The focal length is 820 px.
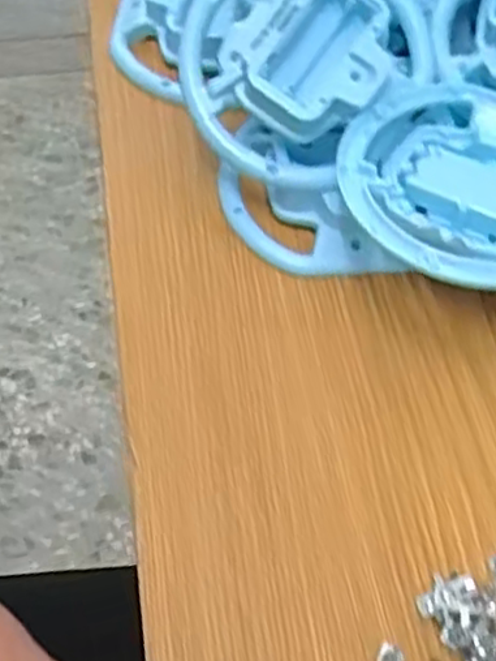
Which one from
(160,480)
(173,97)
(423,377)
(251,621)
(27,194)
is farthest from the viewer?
(27,194)

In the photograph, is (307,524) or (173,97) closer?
(307,524)

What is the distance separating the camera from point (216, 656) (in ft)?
0.877

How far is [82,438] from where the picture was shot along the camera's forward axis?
1136 mm

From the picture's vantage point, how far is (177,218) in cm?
36.5

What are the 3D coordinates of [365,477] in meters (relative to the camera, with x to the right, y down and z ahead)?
(0.044, 0.056, 0.303)

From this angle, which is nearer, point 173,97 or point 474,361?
point 474,361

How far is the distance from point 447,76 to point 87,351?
3.010 feet

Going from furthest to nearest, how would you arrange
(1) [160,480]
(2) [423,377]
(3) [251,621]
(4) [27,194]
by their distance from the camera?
1. (4) [27,194]
2. (2) [423,377]
3. (1) [160,480]
4. (3) [251,621]

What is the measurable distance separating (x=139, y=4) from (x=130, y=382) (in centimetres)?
20.8

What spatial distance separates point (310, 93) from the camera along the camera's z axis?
34.4 centimetres

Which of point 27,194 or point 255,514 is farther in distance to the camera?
point 27,194

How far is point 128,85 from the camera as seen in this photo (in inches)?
16.35

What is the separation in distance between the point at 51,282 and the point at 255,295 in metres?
1.013

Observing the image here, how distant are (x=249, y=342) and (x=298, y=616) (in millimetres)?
112

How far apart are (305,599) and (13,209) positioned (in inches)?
48.95

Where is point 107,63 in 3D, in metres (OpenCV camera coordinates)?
(-0.071, -0.132, 0.424)

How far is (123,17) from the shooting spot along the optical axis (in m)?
0.424

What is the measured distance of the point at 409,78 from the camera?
35.4cm

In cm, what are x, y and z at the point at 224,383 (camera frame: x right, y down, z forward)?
(-0.9, 2.2, 32.2)

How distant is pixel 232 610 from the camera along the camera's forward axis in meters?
0.274

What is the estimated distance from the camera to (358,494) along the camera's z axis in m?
0.299

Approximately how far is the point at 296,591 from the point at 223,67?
21.0 cm
